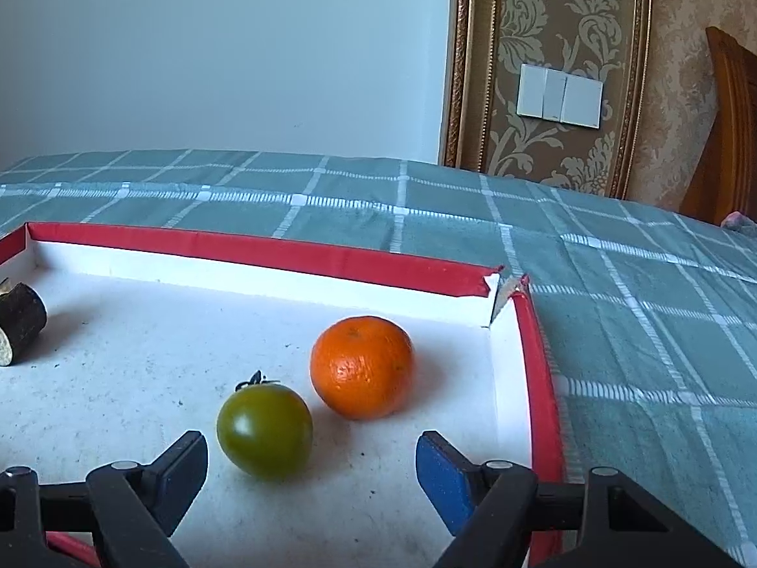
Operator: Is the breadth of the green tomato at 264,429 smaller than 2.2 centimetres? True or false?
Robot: False
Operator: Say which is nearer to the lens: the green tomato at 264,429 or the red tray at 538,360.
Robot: The green tomato
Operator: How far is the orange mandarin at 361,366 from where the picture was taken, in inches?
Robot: 7.3 inches
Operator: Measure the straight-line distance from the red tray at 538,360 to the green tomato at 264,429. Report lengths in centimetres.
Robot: 11.7 centimetres
